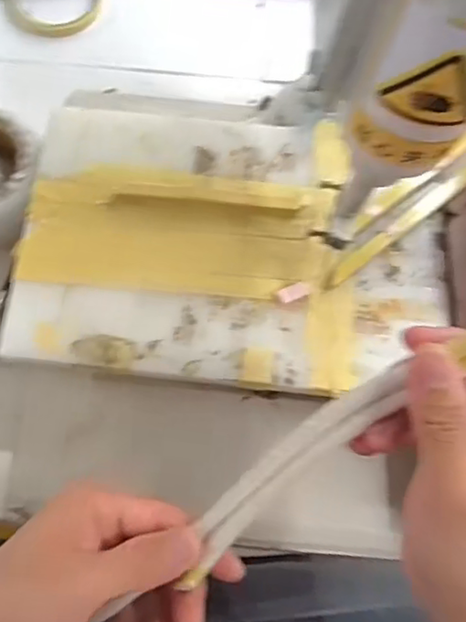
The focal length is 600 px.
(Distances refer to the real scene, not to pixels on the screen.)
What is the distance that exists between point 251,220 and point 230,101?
16.3 cm

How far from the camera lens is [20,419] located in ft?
1.396

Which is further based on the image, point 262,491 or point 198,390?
point 198,390

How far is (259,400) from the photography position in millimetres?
452

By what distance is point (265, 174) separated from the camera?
43.8cm

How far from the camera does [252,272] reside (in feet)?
1.390

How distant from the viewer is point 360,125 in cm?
27.4

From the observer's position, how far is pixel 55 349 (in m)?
0.385

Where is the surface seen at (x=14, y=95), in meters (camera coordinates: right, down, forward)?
(-0.195, -0.191, 0.501)

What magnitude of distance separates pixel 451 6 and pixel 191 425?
31.1 centimetres

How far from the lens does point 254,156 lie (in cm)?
44.2

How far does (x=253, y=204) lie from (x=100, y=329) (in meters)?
0.141

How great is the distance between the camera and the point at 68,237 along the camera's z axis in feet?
1.353

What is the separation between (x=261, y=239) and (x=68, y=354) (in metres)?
0.156

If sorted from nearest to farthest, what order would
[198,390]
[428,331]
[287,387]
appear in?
[428,331], [287,387], [198,390]

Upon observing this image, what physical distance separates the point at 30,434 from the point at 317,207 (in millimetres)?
262

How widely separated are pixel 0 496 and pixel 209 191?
0.858 feet

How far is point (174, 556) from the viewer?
280 millimetres

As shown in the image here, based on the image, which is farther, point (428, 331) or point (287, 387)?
point (287, 387)

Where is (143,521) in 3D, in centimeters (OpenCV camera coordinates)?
(-4.6, 10.4, 30.0)

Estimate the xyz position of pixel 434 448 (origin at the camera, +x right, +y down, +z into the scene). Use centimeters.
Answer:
(8.0, 5.5, 25.4)

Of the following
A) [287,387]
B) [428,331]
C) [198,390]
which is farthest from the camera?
[198,390]
